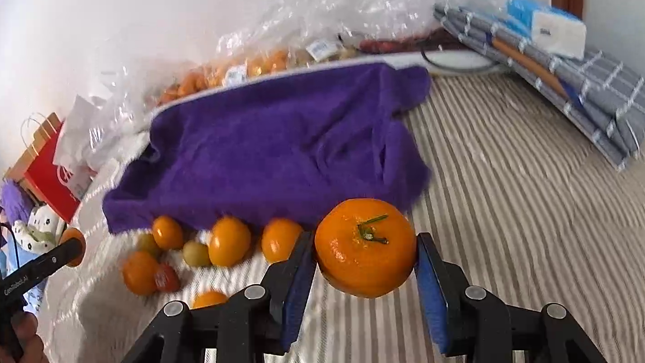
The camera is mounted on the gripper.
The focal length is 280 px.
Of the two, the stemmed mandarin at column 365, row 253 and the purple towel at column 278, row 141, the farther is the purple towel.
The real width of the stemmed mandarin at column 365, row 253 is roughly 4.1 cm.
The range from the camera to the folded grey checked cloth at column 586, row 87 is 19.8 cm.
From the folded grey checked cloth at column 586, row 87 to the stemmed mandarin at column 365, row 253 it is 26.0 cm.
